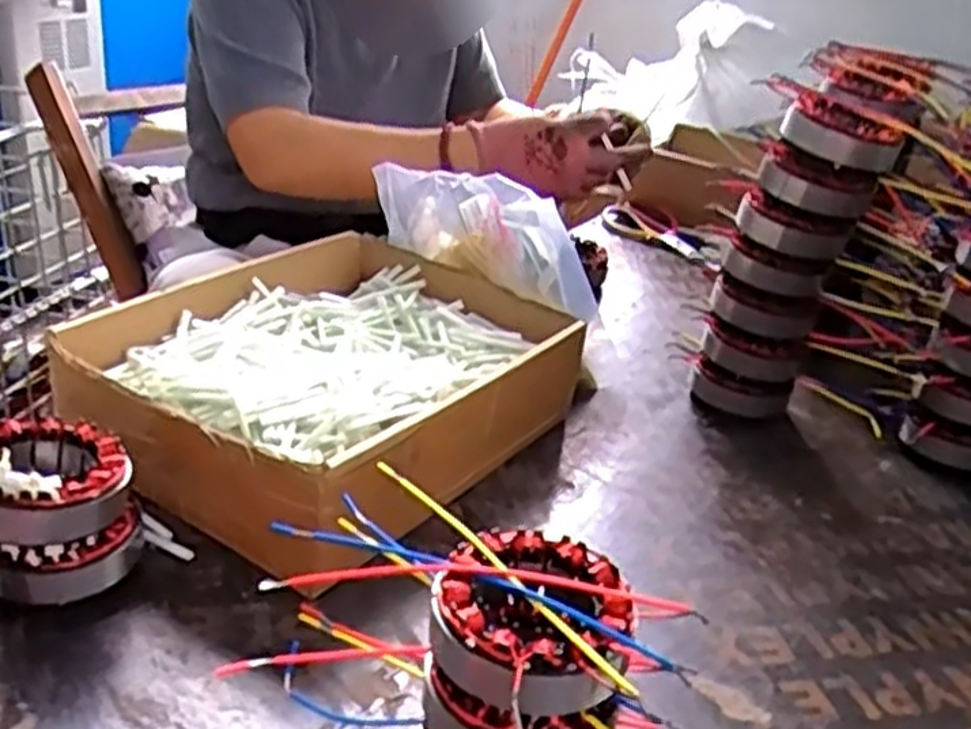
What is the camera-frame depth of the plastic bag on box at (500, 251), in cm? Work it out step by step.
Edge pixels: (373, 176), (582, 263)
Physical span across the view ≈ 19.3 cm
Span in pixels = √((582 - 373)² + (263 - 176)²) = 226 px
Focal length ≈ 950 px
Distance from the camera = focal length · physical span / span in pixels = 950 · 19.3 / 226 = 81.1 cm
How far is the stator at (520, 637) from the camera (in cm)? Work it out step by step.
Edge pixels: (429, 625), (636, 625)
Physical span across the view ≈ 9.1 cm
Span in pixels = 636 - 429 = 207 px
Distance from the camera = focal length · physical span / span in pixels = 950 · 9.1 / 207 = 41.8 cm
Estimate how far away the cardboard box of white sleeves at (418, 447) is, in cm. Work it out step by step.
Edge pixels: (135, 474), (585, 325)
Physical span across the view ≈ 34.9 cm
Span in pixels = √((585 - 135)² + (474 - 325)²) = 474 px
Distance from the camera = focal length · physical span / span in pixels = 950 · 34.9 / 474 = 69.9 cm
